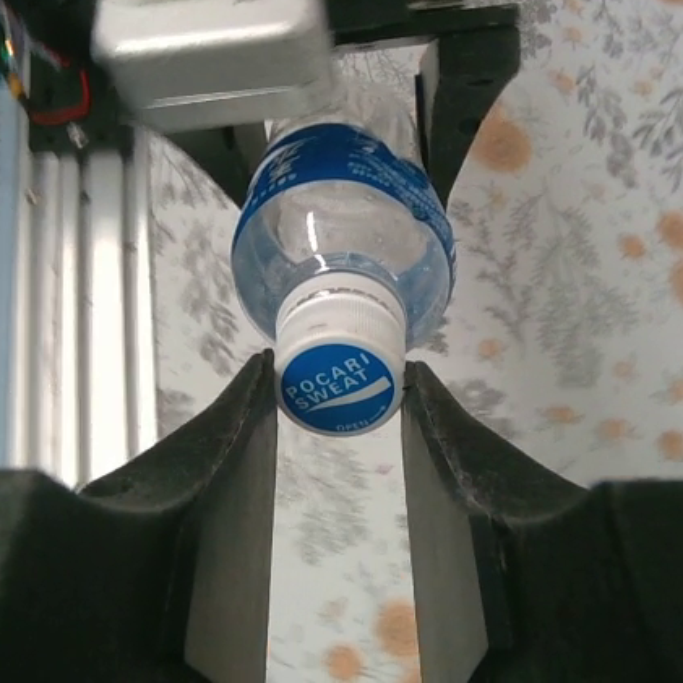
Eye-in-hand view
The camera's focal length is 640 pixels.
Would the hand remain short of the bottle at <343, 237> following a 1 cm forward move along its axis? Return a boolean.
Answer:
true
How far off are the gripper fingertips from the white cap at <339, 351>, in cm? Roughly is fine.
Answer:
2 cm
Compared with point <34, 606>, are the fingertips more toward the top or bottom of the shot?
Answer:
top
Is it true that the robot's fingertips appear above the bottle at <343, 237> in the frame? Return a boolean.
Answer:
false
